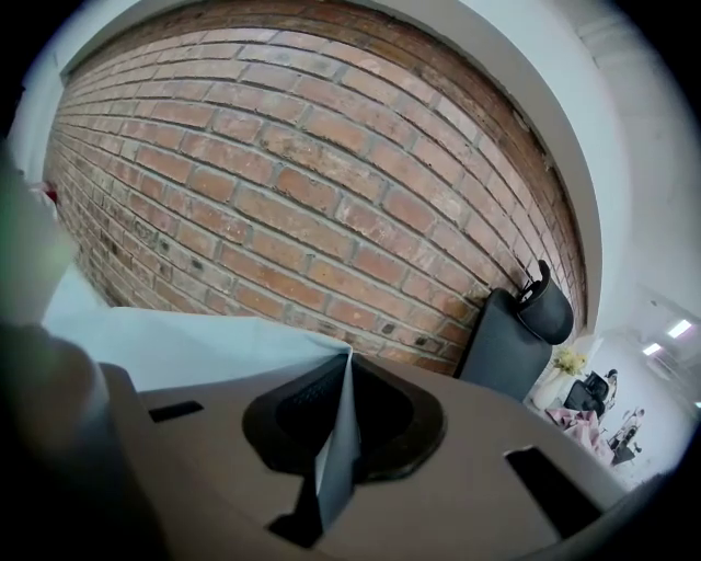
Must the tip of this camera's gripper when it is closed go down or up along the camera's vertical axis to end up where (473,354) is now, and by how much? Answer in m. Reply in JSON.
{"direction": "down", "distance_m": 0.117}

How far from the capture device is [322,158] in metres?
0.243

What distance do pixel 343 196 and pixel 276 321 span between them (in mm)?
290

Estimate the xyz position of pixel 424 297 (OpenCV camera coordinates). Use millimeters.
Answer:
(167, 48, 353)

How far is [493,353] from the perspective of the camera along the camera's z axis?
0.974ft

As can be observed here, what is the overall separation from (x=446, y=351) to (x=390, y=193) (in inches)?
17.86

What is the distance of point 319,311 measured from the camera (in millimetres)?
341

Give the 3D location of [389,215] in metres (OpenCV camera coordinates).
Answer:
(0.071, -0.110, 0.286)

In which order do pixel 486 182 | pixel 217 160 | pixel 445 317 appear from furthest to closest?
pixel 445 317 > pixel 486 182 > pixel 217 160

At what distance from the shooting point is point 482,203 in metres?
0.288

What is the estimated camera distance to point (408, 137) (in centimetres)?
23.8

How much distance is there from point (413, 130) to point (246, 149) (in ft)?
0.987

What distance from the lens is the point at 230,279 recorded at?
30.0 cm

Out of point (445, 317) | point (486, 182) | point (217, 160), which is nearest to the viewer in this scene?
point (217, 160)

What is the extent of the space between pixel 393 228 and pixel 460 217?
0.499 ft

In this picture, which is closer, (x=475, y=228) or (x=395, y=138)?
(x=395, y=138)

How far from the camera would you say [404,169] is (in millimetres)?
259

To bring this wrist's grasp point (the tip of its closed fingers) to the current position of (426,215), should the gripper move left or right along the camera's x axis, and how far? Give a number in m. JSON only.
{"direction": "right", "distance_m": 0.153}

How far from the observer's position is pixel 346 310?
345mm

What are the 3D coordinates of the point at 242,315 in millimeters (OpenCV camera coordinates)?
(-242, 88, 328)

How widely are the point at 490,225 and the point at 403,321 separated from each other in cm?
30.6

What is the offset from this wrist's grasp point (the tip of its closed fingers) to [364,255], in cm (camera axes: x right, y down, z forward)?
(3.3, -9.1, 20.2)

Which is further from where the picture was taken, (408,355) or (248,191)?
(408,355)

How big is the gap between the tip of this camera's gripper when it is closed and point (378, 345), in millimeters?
316

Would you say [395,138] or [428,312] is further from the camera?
[428,312]

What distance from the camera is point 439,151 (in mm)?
249

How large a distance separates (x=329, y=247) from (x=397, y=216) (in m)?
0.137
